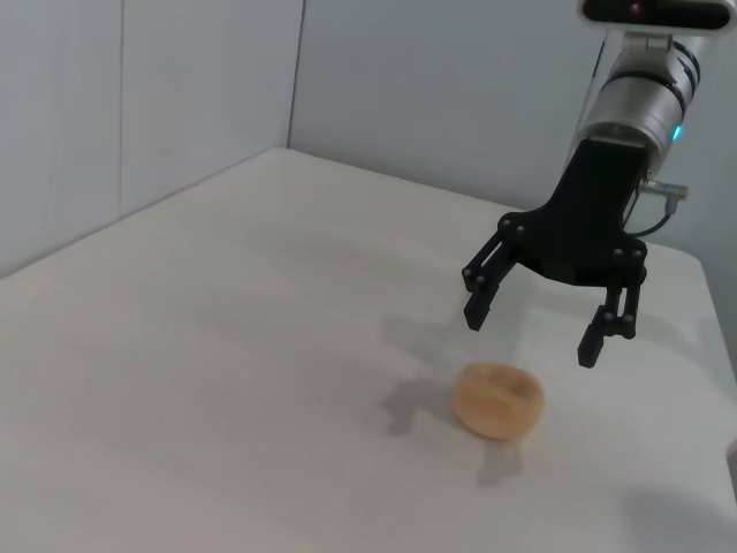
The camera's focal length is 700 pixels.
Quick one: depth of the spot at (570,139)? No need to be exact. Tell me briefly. The spot at (570,139) sits about 874 mm away.
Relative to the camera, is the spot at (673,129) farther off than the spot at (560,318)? No.
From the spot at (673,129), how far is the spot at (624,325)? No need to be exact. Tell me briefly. Around 140 mm, point to point.
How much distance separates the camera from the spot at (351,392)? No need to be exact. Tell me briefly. Its depth is about 503 mm.
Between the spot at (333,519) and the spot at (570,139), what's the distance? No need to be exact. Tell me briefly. About 631 mm apart.
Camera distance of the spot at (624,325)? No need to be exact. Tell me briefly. Somewhere near 423 mm.
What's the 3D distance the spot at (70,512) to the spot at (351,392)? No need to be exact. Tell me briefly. I get 202 mm.
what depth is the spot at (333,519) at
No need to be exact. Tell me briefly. Its depth is about 396 mm.
